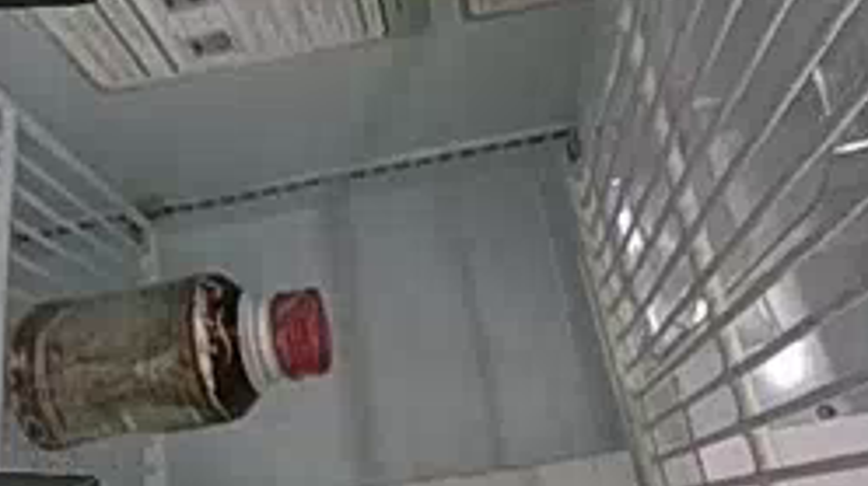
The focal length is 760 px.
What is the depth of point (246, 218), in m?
0.506
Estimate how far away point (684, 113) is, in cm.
26.5
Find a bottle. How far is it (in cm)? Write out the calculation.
Position in the image: (155, 358)
Endpoints: (10, 386), (326, 327)
Apparent size = √((326 - 10)² + (386 - 327)²) = 321 px
Real size ≈ 12.9 cm
Distance = focal length · real size / apparent size = 760 · 12.9 / 321 = 30.5 cm
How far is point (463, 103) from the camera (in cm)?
42.6
